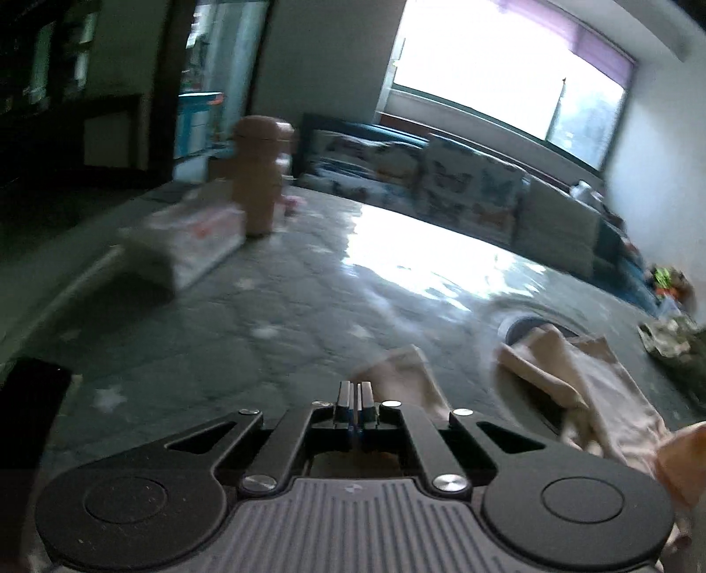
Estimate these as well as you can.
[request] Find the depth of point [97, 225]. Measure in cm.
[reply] Estimated at 153.5 cm.
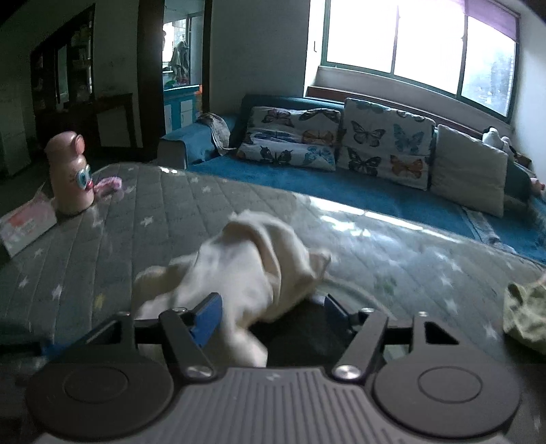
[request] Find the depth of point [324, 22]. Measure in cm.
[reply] Estimated at 176.3 cm.
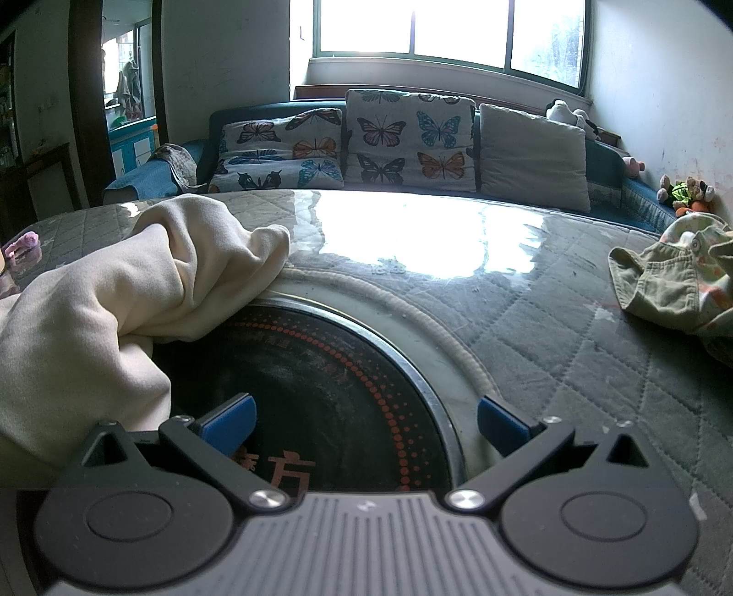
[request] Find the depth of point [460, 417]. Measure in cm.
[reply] Estimated at 15.4 cm.
